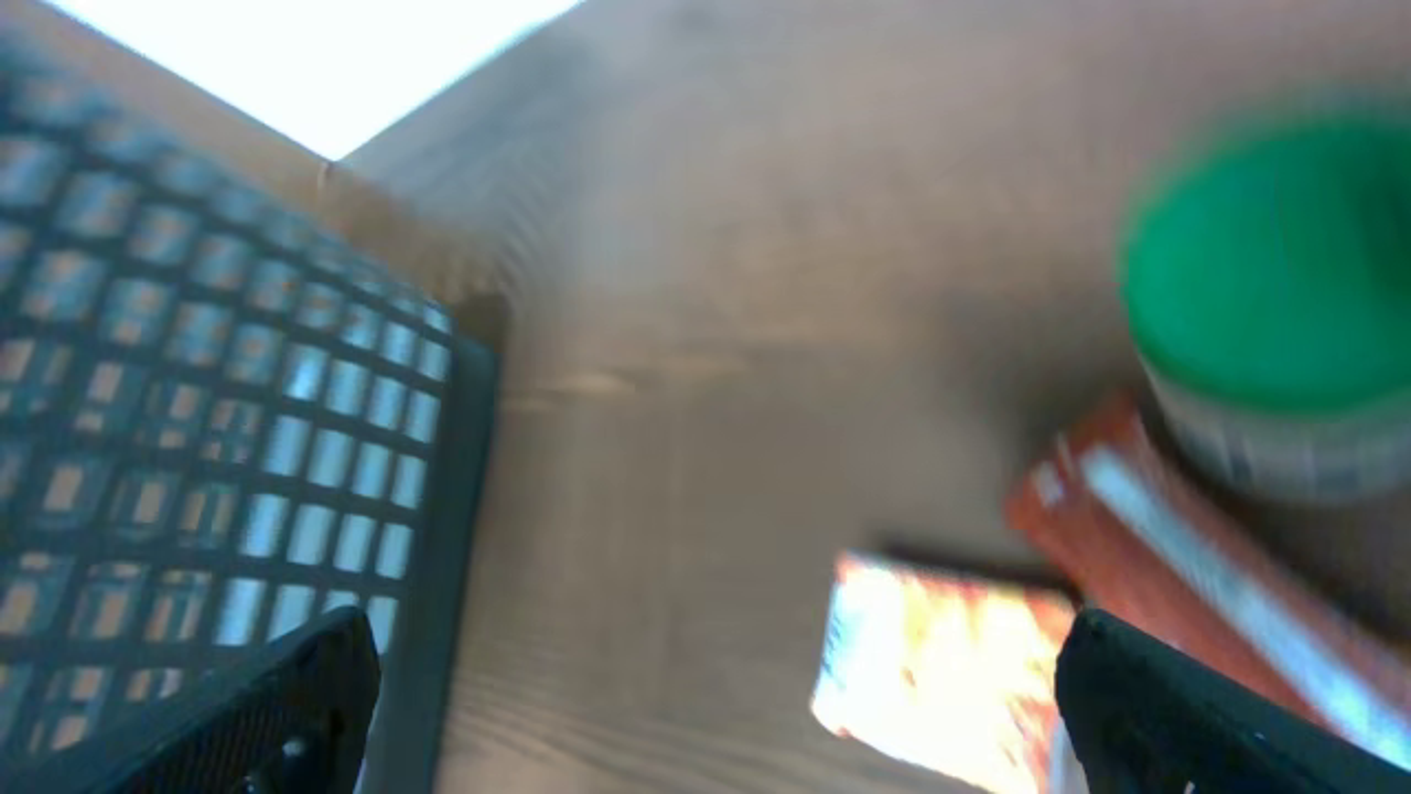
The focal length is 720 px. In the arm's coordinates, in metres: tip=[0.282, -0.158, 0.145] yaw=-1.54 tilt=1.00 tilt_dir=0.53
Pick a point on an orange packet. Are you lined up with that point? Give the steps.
Orange packet: pixel (938, 660)
Going straight down, the gripper lands at: (1007, 668)
Error right in the image ≈ -0.019 m
Error up in the image ≈ 0.003 m
Image right, in the arm's axes = (cos(yaw), sin(yaw)) = (cos(-1.54), sin(-1.54)) = (0.031, -1.000)
Image up, in the arm's axes = (-sin(yaw), cos(yaw)) = (1.000, 0.031)
Move = error right × image right + error up × image up = -0.019 × (0.031, -1.000) + 0.003 × (1.000, 0.031) = (0.002, 0.019) m
New position = tip + move = (0.282, -0.158) + (0.002, 0.019) = (0.284, -0.139) m
Length of the move = √(0.002² + 0.019²) = 0.019 m
Lined up (within 0.02 m)? 0.019 < 0.02, so yes
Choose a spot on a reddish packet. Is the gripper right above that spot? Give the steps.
Reddish packet: pixel (1136, 541)
Going straight down, the gripper lands at: (1007, 668)
Error right in the image ≈ 0.038 m
Error up in the image ≈ 0.033 m
Image right, in the arm's axes = (cos(yaw), sin(yaw)) = (cos(-1.54), sin(-1.54)) = (0.031, -1.000)
Image up, in the arm's axes = (-sin(yaw), cos(yaw)) = (1.000, 0.031)
Move = error right × image right + error up × image up = 0.038 × (0.031, -1.000) + 0.033 × (1.000, 0.031) = (0.034, -0.037) m
New position = tip + move = (0.282, -0.158) + (0.034, -0.037) = (0.316, -0.195) m
Length of the move = √(0.034² + (-0.037)²) = 0.050 m
Lined up (within 0.02 m)? 0.050 ≥ 0.02, so no
